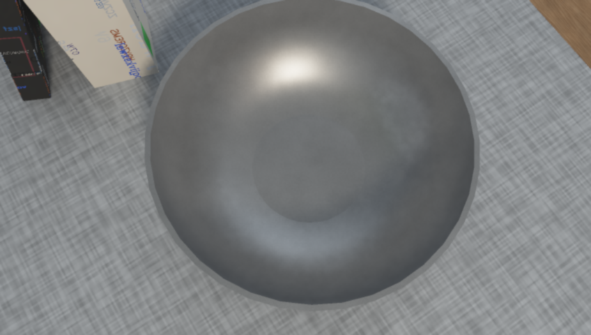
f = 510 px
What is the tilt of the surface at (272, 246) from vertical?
57°

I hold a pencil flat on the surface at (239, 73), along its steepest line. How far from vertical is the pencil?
46°

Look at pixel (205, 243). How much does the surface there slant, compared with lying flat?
60°

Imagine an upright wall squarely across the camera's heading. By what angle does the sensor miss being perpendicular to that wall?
17°

